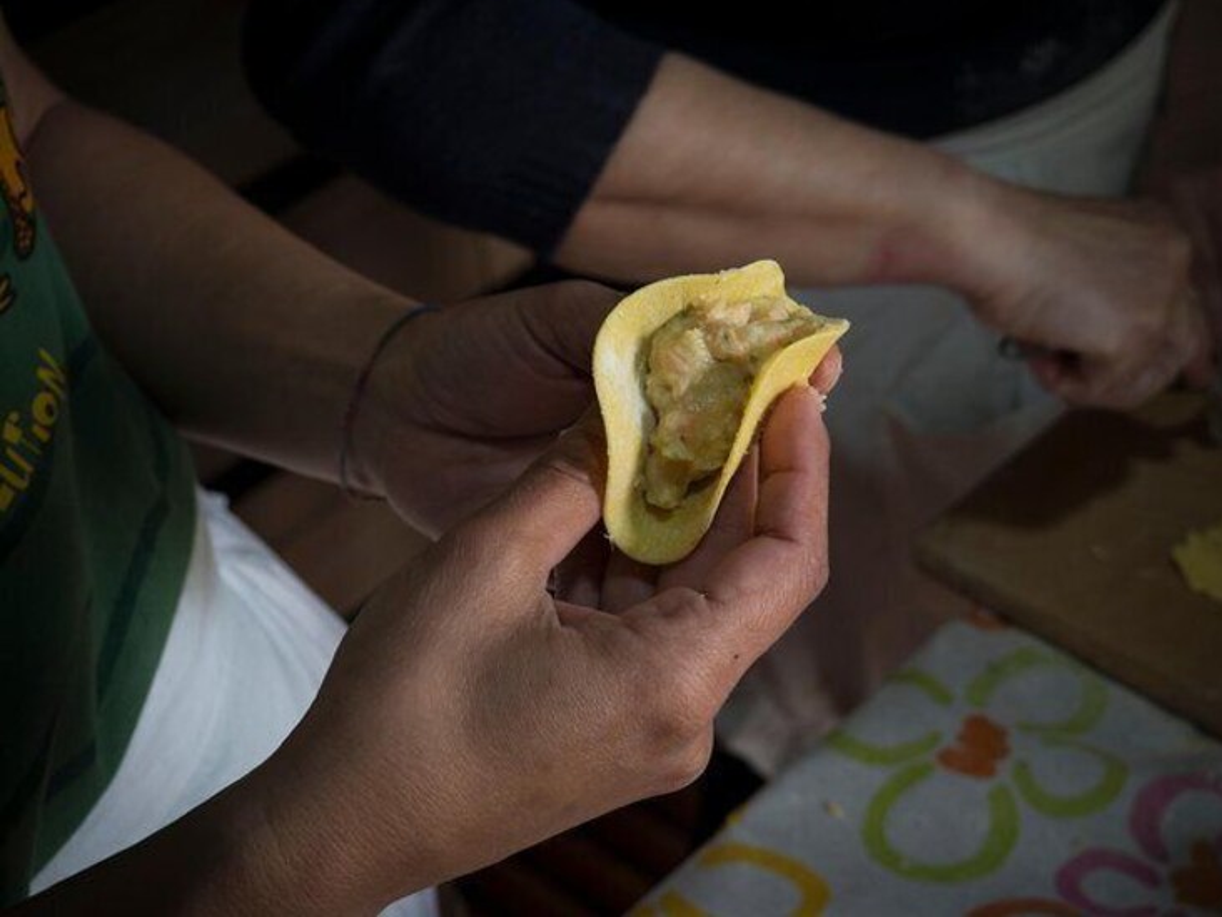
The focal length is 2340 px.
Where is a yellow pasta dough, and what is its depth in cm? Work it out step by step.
Pixel: (641, 415)
Endpoints: (615, 545), (762, 261)
Span in the image = √((762 − 615)² + (545 − 261)²) = 320 px
True span ≈ 8.3 cm
Depth = focal length × true span ÷ span in the image = 2340 × 8.3 ÷ 320 = 60.7 cm
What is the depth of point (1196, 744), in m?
0.76
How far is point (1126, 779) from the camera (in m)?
0.74
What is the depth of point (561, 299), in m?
0.62
